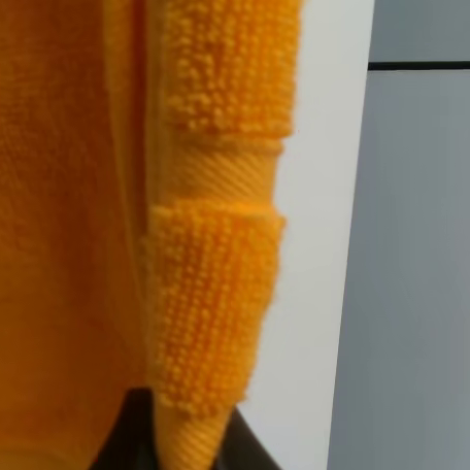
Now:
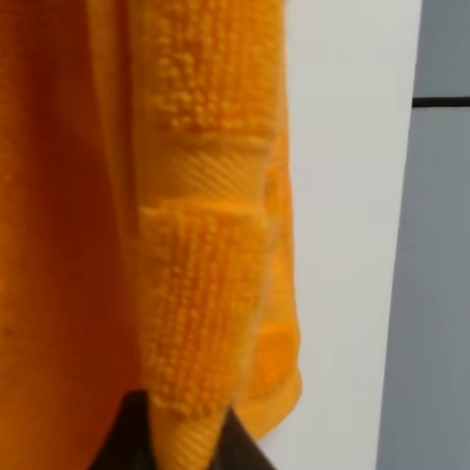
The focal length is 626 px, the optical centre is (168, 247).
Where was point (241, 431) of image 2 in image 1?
on the gripper
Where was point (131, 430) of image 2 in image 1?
on the gripper
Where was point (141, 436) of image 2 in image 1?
on the gripper
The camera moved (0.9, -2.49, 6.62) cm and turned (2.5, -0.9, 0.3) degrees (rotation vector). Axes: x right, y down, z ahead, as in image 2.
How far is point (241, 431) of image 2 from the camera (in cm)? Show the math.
In image 1: it moves with the camera, so can't triangulate
Estimated depth ≈ 9.6 cm
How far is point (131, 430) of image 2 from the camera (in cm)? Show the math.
In image 1: it moves with the camera, so can't triangulate
Estimated depth ≈ 9.6 cm
